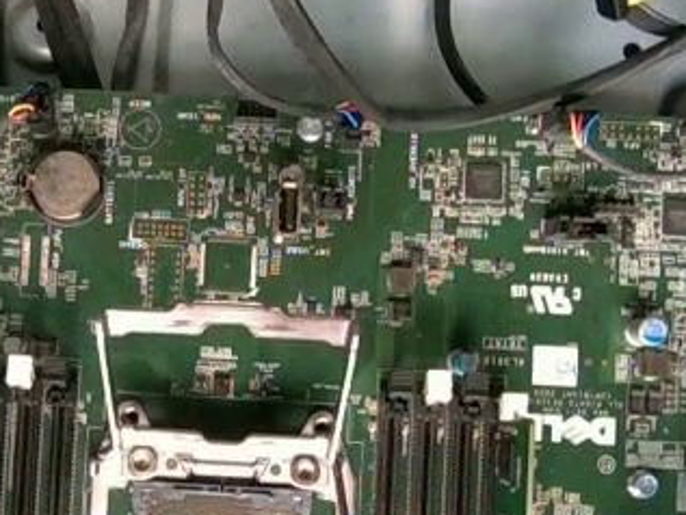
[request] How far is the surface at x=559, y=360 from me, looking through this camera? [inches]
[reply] Approx. 10.1 in.
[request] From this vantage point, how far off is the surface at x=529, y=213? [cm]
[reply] Approx. 26.2 cm.
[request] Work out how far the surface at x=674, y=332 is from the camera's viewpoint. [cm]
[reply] Approx. 26.3 cm.
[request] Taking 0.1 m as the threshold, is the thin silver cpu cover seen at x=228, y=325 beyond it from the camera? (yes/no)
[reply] Yes.
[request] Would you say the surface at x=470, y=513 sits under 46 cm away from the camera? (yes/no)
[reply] Yes.
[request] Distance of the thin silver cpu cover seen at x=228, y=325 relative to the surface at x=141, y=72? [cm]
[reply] Approx. 8.7 cm.
